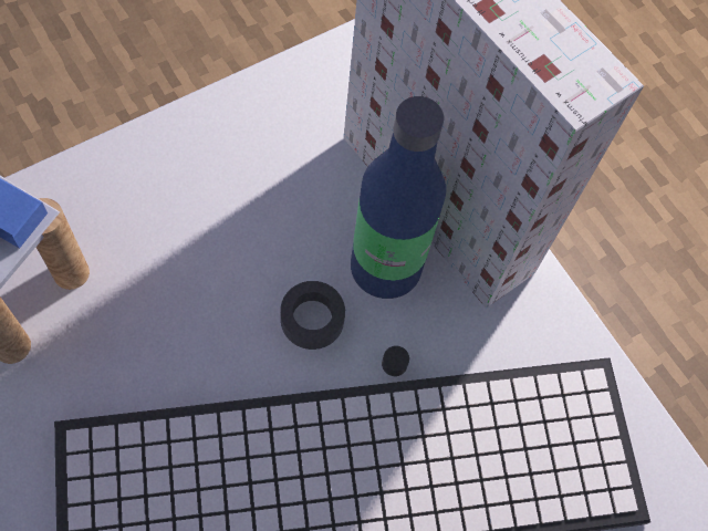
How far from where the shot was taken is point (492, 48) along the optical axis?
0.58 metres

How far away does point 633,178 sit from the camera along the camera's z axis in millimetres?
1635

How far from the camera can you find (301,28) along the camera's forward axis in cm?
171.5

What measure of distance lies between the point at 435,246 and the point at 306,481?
0.23m

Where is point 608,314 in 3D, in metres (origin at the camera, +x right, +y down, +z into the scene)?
(0.395, 0.076, 1.536)

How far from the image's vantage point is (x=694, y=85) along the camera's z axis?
1.72m

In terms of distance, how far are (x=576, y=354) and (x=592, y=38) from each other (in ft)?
0.99

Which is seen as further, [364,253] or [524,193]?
[364,253]

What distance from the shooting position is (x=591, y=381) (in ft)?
2.55

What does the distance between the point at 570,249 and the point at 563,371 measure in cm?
82.1

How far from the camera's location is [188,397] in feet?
2.53

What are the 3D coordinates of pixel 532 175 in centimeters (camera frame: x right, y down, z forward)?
(11.3, -5.7, 62.8)

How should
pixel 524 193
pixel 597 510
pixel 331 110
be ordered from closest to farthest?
1. pixel 524 193
2. pixel 597 510
3. pixel 331 110

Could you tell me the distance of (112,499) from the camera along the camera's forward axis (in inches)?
28.45

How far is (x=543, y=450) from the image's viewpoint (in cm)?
75.3

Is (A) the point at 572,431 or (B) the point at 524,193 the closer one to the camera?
(B) the point at 524,193

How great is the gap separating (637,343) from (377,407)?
2.845 feet

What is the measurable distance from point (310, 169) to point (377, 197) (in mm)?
189

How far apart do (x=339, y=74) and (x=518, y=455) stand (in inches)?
14.76

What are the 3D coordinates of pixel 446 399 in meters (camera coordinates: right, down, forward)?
(0.071, 0.104, 0.765)

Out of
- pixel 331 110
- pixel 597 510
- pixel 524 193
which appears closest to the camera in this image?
pixel 524 193

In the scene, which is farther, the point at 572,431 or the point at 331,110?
the point at 331,110

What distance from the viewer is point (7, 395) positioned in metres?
0.76
